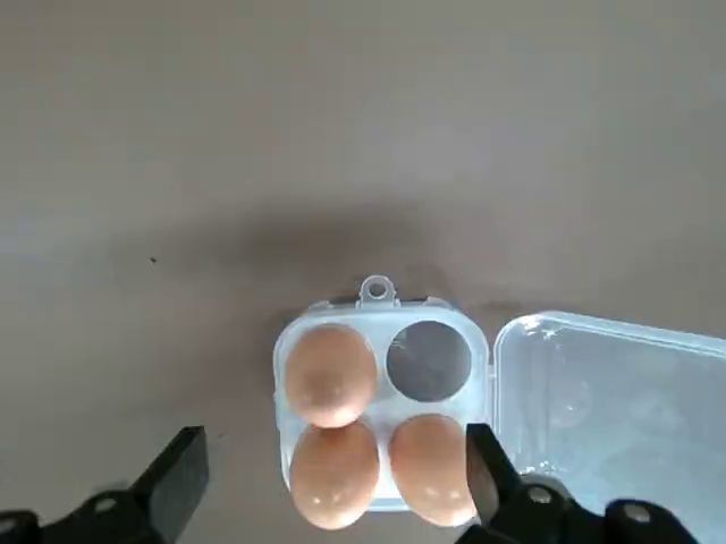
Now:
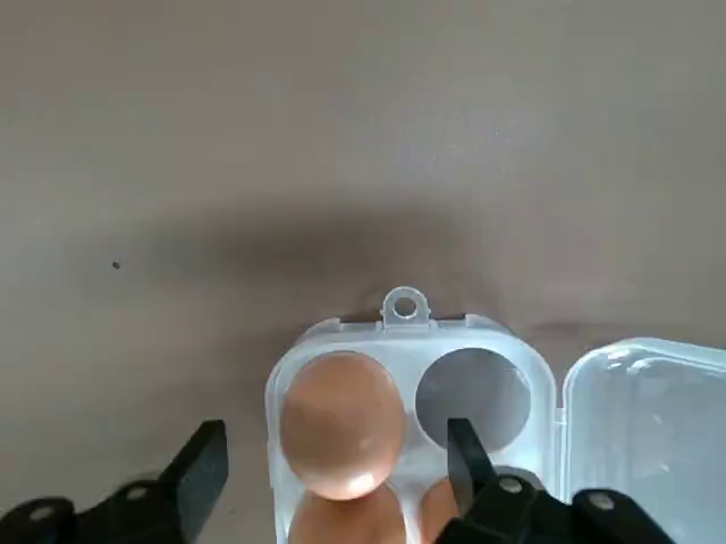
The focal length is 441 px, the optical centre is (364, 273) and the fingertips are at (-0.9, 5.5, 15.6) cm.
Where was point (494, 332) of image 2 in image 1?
[443, 309]
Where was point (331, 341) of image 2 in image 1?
[323, 315]
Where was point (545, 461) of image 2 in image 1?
[482, 406]
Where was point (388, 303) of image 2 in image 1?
[364, 287]
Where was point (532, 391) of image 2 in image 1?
[472, 353]
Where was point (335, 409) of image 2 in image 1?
[325, 365]
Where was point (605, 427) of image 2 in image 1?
[526, 379]
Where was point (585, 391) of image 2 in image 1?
[511, 351]
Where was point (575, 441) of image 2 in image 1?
[504, 389]
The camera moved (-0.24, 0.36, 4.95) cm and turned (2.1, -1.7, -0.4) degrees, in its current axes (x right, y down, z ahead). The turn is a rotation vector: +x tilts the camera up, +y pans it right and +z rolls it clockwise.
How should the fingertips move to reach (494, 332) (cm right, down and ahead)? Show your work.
Same point in image 1: (443, 309)
Lens distortion: small
With the camera's turn undone = (443, 309) rotated by (-2.1, 1.7, 0.4) degrees = (457, 326)
Shift in x = 457 - 494 = -37 px
Pixels from centre = 457 - 364 = 93 px
Depth = (focal length * move right - pixels from centre * move ahead) / shift = (441 * (-0.24) - 93 * 4.95) / (-37) = (-105.84 - 460.35) / (-37) = -566.19 / (-37) = 15.3 cm
Right of the camera = (x - centre x) * depth / focal length = (494 - 364) * 15.3 / 441 = 4.5 cm
Down from the camera = (y - centre y) * depth / focal length = (332 - 273) * 15.3 / 441 = 2.0 cm
From the fingertips = (right, down, depth) - fingertips = (4.5, 2.0, 15.3) - (-0.9, 5.5, 15.6) = (5.4, -3.5, -0.3) cm
Is that point where the fingertips would close? no
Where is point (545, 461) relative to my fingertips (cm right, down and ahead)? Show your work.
Same point in image 1: (482, 406)
Lens distortion: small
With the camera's turn undone = (482, 406) rotated by (-2.1, 1.7, 0.4) degrees = (497, 426)
Shift in x = 497 - 545 = -48 px
Pixels from centre = 497 - 364 = 133 px
Depth = (focal length * move right - pixels from centre * move ahead) / shift = (441 * (-0.24) - 133 * 4.95) / (-48) = (-105.84 - 658.35) / (-48) = -764.19 / (-48) = 15.9 cm
Right of the camera = (x - centre x) * depth / focal length = (545 - 364) * 15.9 / 441 = 6.5 cm
Down from the camera = (y - centre y) * depth / focal length = (461 - 273) * 15.9 / 441 = 6.8 cm
From the fingertips = (right, down, depth) - fingertips = (6.5, 6.8, 15.9) - (-0.9, 5.5, 15.6) = (7.4, 1.3, 0.3) cm
Is that point where the fingertips would close? no
